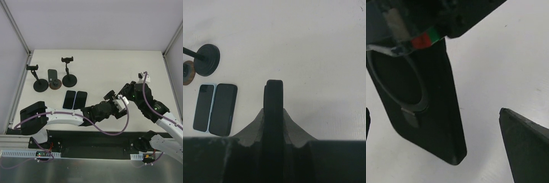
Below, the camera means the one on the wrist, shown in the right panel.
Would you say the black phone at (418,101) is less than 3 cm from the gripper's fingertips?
yep
